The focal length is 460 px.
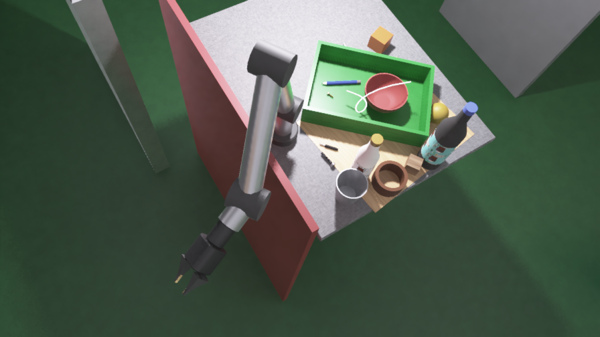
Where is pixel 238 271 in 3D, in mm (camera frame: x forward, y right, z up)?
(2135, -290, -484)

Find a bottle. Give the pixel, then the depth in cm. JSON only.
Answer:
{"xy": [368, 156], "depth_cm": 119.6}

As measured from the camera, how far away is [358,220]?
2292 mm

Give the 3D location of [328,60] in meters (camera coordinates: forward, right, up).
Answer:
(1.511, 0.094, 0.358)

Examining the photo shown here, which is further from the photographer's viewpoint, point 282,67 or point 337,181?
point 337,181

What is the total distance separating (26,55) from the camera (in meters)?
2.499

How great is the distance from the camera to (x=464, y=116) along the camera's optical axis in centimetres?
114.5

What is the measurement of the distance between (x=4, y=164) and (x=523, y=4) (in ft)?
8.965

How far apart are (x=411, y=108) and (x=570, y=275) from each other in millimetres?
1475

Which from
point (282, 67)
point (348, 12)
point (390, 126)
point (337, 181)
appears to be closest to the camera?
point (282, 67)

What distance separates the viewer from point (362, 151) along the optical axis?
3.960 ft

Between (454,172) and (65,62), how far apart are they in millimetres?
2198

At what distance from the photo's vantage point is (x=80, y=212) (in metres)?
2.178

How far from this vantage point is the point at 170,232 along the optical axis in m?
2.180

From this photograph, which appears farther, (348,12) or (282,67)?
(348,12)

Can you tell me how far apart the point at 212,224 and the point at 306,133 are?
100.6 centimetres

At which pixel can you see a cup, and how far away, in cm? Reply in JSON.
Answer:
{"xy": [350, 186], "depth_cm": 133.0}

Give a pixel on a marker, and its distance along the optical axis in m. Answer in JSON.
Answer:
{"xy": [342, 82], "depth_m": 1.466}

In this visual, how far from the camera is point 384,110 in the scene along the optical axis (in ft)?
4.558

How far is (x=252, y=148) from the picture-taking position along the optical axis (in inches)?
37.02
